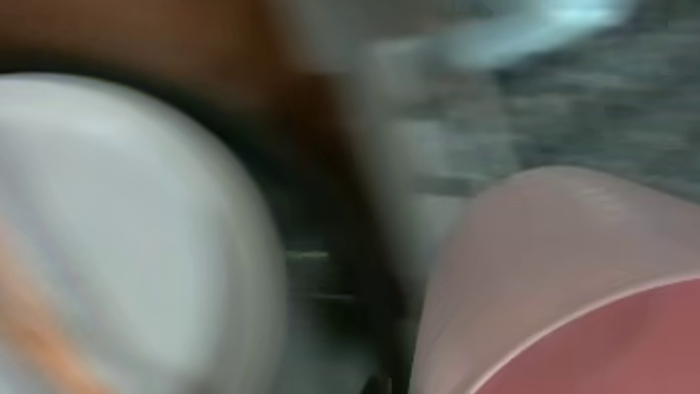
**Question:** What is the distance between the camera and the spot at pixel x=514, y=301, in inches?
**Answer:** 3.3

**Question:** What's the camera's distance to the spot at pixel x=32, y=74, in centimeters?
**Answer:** 26.1

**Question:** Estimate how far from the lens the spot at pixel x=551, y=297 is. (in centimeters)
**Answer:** 8.0

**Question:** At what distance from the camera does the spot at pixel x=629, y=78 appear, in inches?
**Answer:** 19.5

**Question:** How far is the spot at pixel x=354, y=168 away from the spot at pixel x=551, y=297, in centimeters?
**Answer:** 29.1

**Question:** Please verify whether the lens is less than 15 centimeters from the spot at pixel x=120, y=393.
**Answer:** no

